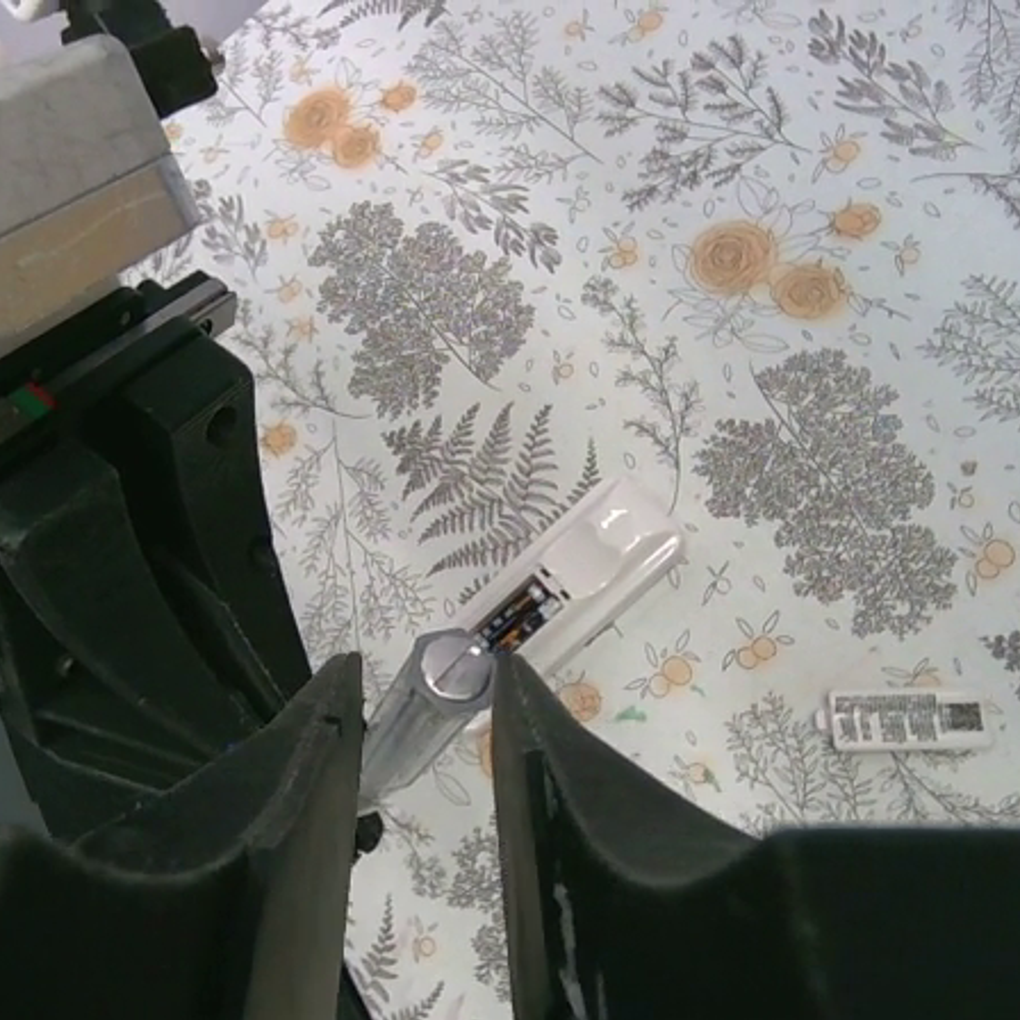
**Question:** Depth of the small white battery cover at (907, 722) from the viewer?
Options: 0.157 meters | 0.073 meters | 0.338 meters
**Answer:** 0.338 meters

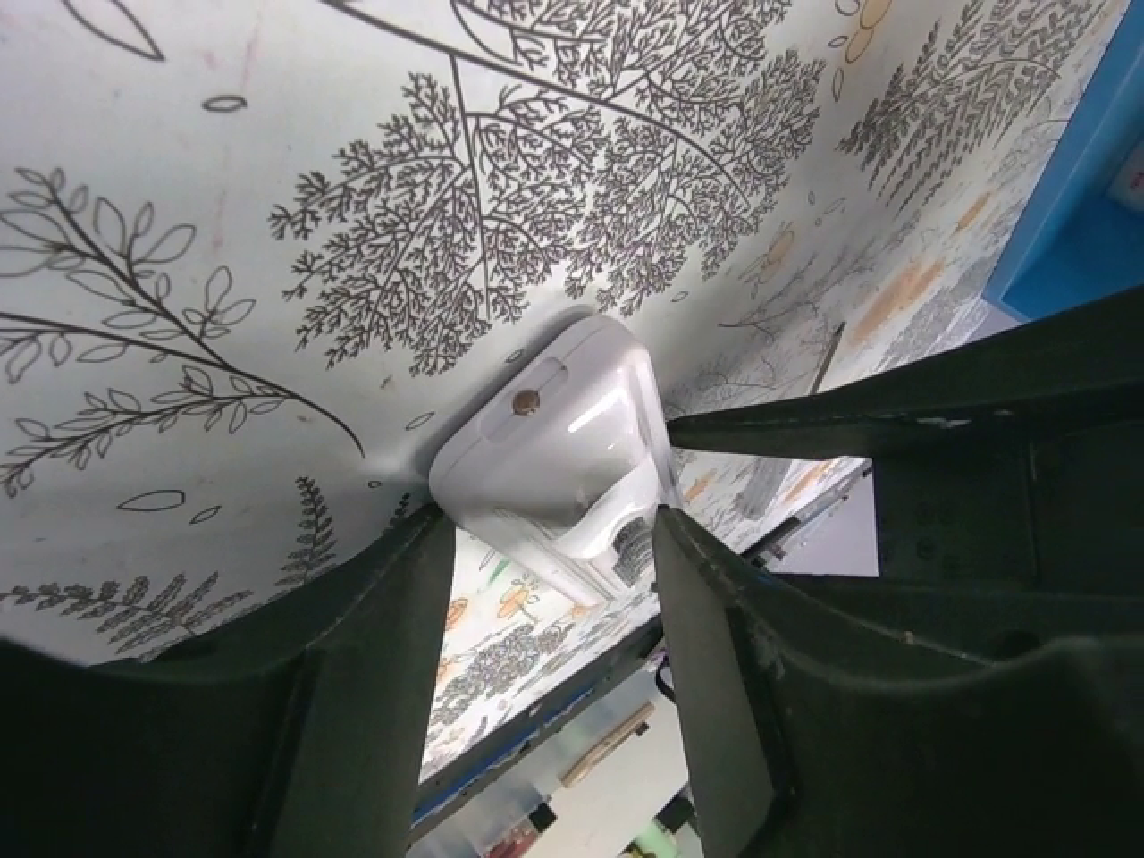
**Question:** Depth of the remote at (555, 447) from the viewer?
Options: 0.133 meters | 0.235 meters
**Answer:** 0.133 meters

